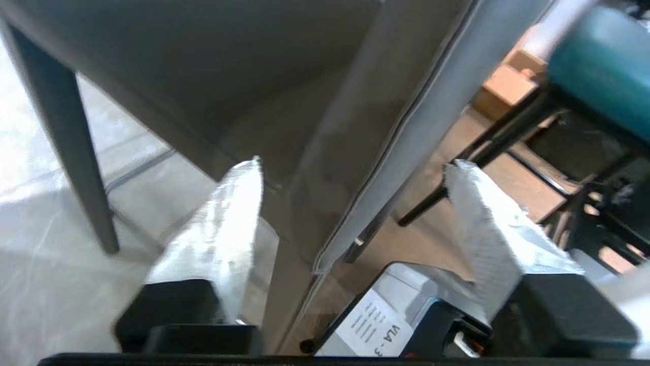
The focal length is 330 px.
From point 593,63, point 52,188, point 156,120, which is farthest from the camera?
point 52,188

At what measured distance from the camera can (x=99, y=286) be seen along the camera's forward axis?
0.671 meters

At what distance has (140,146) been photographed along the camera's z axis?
933 millimetres

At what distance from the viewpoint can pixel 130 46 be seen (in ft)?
0.976

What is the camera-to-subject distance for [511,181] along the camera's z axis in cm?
139.9

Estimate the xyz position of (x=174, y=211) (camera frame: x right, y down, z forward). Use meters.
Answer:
(-0.380, 0.064, 0.832)

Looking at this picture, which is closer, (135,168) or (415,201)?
(135,168)

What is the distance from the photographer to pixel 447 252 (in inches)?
39.96

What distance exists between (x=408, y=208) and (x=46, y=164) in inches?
39.68

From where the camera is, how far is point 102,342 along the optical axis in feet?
2.015

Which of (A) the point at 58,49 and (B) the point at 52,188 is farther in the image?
(B) the point at 52,188

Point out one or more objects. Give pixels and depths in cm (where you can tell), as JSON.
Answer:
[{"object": "grey stool", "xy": [203, 61]}, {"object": "teal stool", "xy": [599, 65], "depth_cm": 56.5}]

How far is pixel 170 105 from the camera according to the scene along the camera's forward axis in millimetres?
272

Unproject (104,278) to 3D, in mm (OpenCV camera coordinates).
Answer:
(-459, 192, 683)

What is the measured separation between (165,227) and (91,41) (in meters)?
0.583

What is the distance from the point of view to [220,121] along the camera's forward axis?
0.270m

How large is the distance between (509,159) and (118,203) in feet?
4.998

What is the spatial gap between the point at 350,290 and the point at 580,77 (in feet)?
2.158
